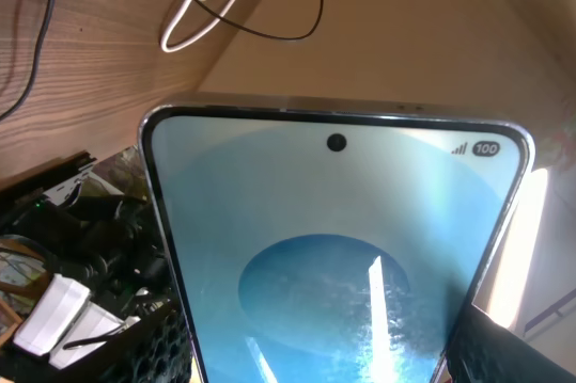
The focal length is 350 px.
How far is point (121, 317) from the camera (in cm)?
47.5
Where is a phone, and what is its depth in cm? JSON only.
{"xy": [332, 201], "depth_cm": 6.9}
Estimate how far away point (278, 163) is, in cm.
6.5
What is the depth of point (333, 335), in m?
0.09
